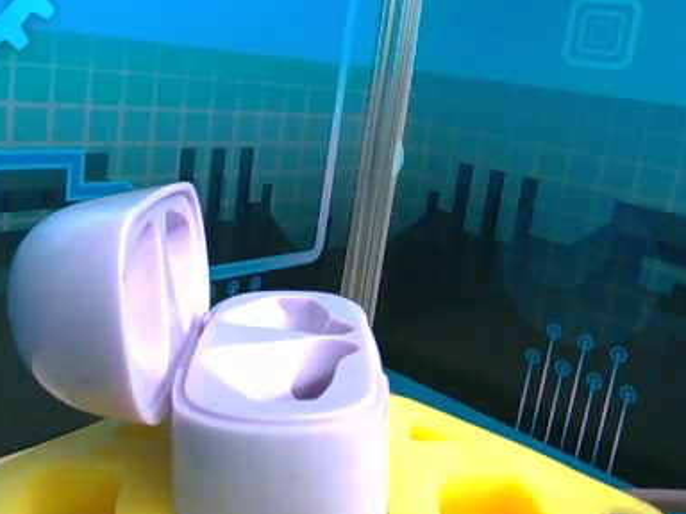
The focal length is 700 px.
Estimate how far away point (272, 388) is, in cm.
6.9
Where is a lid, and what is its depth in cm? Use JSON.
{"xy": [109, 290], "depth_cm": 6.4}
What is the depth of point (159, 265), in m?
0.08
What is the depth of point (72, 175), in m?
0.66
